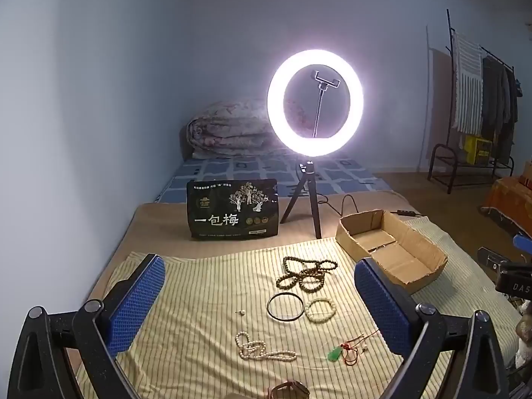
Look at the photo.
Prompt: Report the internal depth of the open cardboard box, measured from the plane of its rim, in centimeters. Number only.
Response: 5.5

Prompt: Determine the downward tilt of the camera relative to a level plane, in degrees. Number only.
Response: 25

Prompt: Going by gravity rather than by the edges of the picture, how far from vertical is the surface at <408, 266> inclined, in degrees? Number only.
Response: 86

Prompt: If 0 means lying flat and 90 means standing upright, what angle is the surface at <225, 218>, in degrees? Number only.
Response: 67

